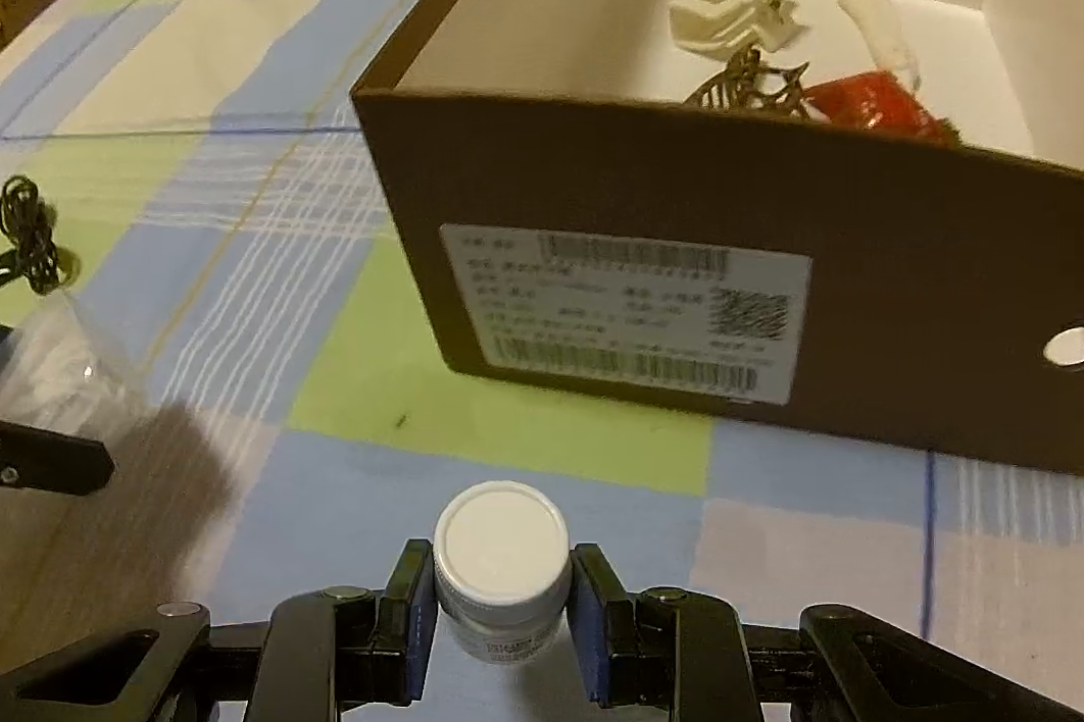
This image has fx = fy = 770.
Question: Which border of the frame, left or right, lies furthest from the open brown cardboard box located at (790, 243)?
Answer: left

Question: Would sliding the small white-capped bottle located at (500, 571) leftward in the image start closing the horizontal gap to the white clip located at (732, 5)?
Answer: no

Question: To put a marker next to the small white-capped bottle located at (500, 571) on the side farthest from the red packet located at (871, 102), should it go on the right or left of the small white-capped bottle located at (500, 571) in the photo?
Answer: left

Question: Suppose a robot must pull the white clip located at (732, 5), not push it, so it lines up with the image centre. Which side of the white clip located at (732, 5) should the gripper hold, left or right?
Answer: left

